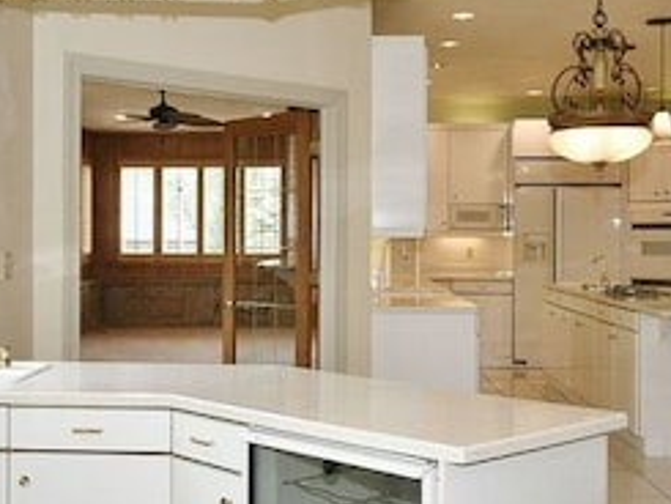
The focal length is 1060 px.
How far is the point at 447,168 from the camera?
962cm

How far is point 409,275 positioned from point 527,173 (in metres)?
1.56

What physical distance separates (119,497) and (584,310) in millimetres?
5447

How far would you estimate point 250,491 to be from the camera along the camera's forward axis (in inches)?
102

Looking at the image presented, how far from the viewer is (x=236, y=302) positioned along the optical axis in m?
5.93

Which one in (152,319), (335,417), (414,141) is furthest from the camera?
(152,319)

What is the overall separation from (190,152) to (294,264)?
7424 millimetres

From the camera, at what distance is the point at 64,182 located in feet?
14.7

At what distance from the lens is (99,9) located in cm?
459

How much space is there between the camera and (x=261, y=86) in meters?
5.26

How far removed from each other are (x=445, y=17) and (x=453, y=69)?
6.77ft

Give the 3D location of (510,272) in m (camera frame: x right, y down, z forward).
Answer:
(1.66, 0.19, 10.22)

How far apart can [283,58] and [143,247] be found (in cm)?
796

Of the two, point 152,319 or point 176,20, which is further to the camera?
point 152,319

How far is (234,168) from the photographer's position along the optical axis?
6.00 metres

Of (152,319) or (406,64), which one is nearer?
(406,64)

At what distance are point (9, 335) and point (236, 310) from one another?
1.94m

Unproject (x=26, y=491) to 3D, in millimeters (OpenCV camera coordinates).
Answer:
(-842, 650, 2844)

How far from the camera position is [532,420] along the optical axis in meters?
2.47

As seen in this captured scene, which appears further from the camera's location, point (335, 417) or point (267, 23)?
point (267, 23)

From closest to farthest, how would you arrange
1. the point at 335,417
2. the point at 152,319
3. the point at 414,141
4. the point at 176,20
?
the point at 335,417 < the point at 176,20 < the point at 414,141 < the point at 152,319

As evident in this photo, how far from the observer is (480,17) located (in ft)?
21.8

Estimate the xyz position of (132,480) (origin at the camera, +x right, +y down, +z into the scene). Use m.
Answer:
(-0.55, 0.62, 2.84)
